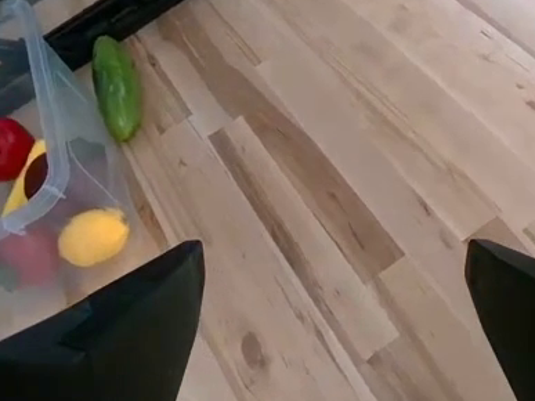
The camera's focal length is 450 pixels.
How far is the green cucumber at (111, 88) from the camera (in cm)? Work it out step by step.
Physical size ≈ 4.9 cm
Endpoints: (96, 92), (139, 83)
Size in pixels = √((139 - 96)² + (92 - 83)²) = 44 px
Distance from the camera = focal length × physical size / size in pixels = 450 × 4.9 / 44 = 50.1 cm
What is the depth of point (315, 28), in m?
0.523
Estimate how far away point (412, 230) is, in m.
0.392
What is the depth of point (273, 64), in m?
0.514
